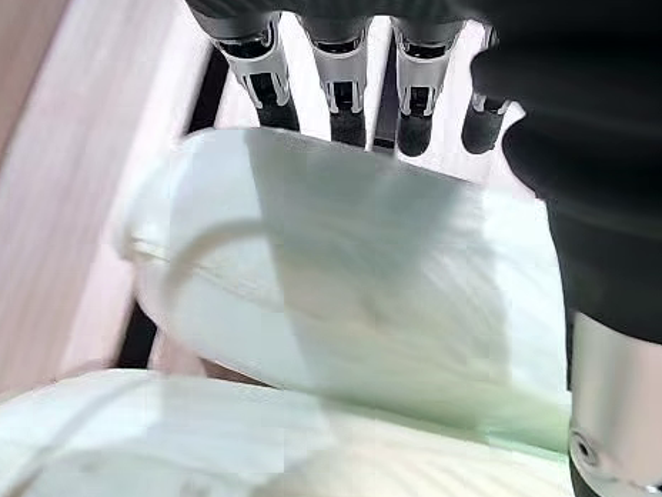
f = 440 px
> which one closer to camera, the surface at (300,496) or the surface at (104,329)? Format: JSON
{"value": "surface at (300,496)"}
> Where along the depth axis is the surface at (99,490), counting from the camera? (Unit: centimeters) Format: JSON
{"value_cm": 12.4}
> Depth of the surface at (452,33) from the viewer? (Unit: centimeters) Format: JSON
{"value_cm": 12.3}
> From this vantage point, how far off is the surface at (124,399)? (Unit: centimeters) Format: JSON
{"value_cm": 14.2}
